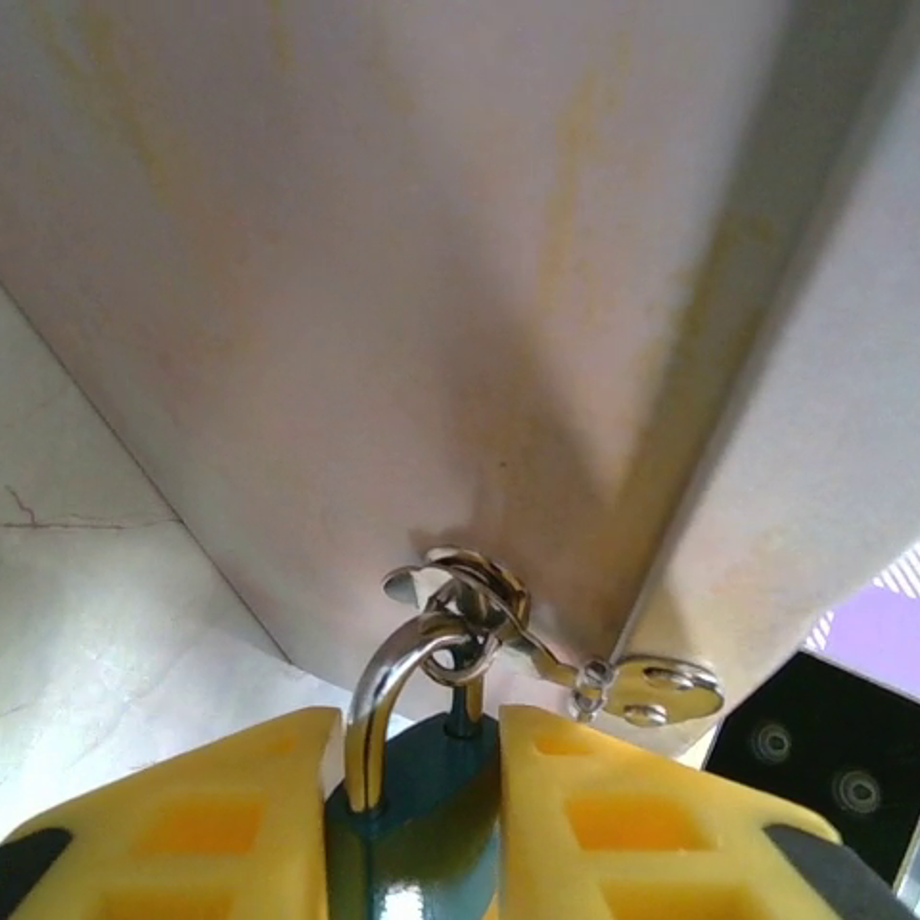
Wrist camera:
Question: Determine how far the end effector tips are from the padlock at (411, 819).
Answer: My estimate: 0.6 in.

